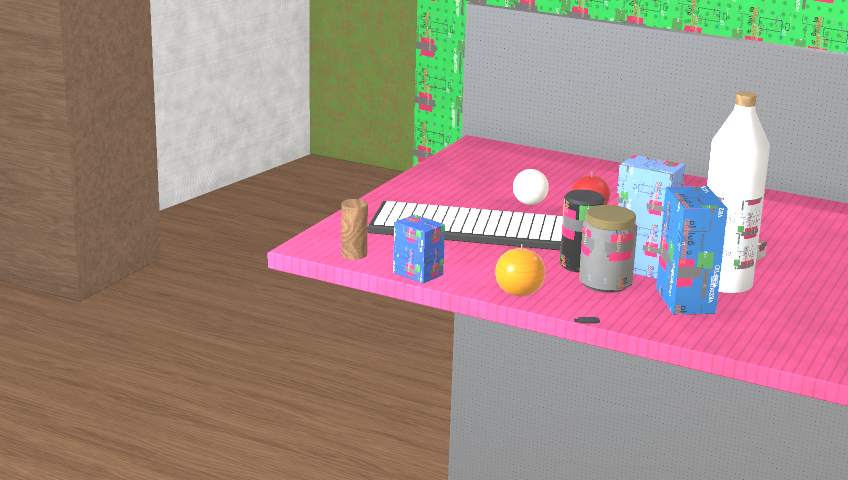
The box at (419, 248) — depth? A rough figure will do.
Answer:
Approx. 2.2 meters.
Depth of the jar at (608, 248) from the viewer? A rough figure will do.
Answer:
Approx. 2.2 meters.
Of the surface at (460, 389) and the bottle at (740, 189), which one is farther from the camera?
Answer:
The surface at (460, 389).
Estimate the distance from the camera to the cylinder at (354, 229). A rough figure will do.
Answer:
Approx. 2.3 meters.
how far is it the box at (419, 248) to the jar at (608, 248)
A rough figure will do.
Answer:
Approx. 0.3 meters.
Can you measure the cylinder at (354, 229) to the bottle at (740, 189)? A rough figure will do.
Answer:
Approx. 0.6 meters.
